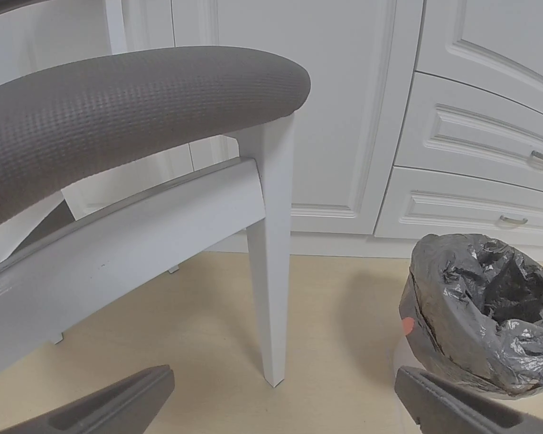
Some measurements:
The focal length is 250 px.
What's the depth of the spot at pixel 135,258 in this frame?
about 4.2 in
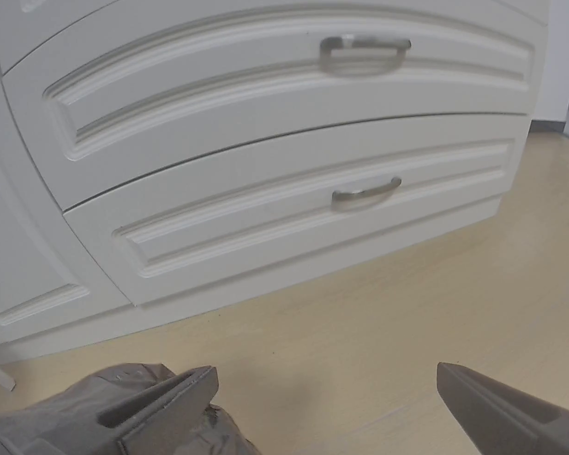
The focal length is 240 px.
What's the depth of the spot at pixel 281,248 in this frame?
about 14.1 in
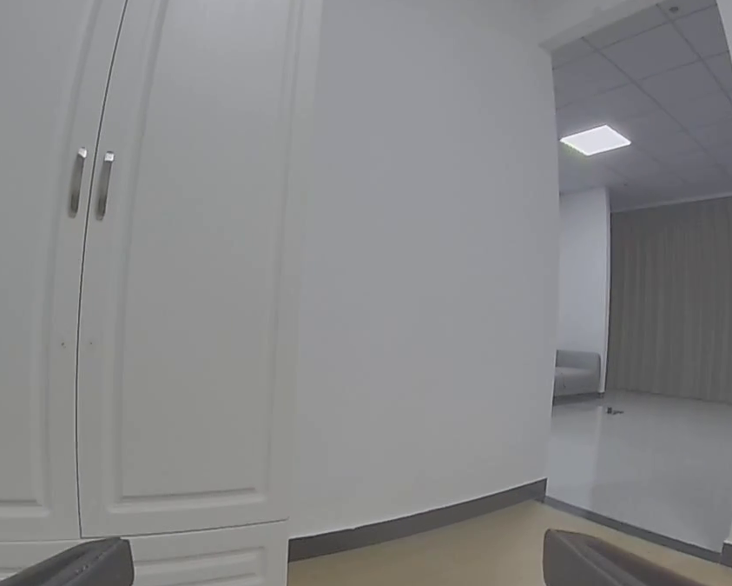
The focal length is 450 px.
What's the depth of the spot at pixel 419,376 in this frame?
about 67.5 in
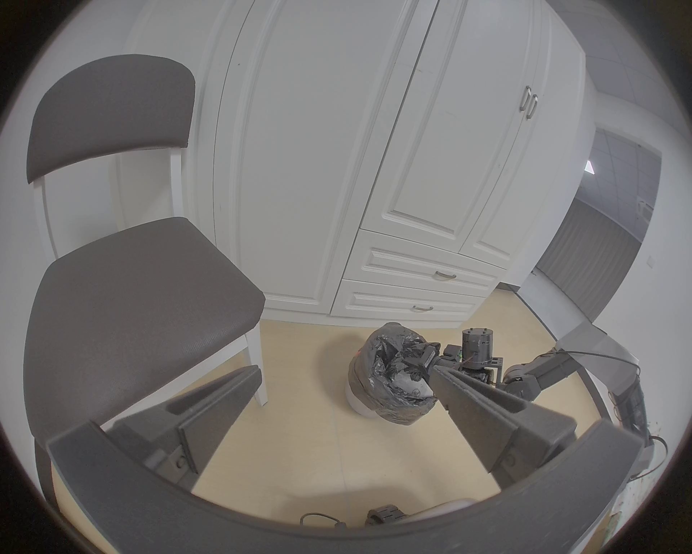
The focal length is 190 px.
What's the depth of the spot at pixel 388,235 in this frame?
about 21.4 in
